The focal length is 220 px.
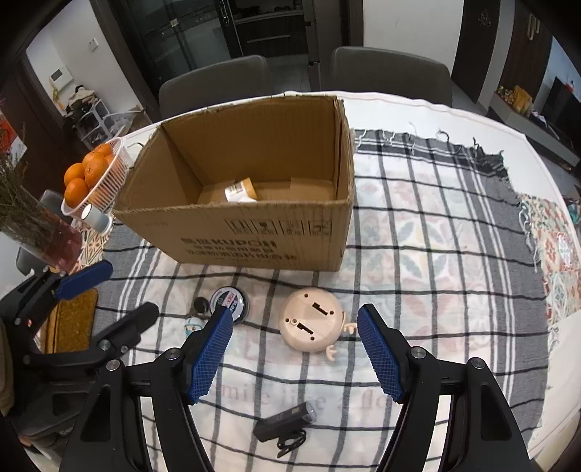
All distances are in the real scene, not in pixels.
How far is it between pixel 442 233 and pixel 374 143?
202 millimetres

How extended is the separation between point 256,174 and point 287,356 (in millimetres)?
255

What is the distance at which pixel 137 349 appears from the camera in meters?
0.256

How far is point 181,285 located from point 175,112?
566mm

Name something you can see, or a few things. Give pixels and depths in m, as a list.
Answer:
- beige toy [312, 326]: 0.216 m
- black bike light [286, 425]: 0.181 m

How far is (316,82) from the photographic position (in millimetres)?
1297

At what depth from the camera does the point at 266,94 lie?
1.589 ft

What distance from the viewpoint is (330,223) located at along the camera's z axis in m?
0.157

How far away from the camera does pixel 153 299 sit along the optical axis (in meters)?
0.286

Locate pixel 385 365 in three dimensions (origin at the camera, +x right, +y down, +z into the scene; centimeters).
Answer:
(3.6, 4.5, 7.4)

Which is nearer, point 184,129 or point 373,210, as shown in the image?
point 184,129

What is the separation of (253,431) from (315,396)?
82 mm

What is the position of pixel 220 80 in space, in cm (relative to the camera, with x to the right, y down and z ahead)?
(-20.1, -46.6, 46.0)

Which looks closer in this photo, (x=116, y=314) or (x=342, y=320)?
(x=342, y=320)

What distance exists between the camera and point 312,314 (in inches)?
8.76

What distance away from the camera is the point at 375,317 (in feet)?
0.312

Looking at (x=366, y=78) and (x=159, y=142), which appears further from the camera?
(x=366, y=78)

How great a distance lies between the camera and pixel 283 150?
27.2 cm
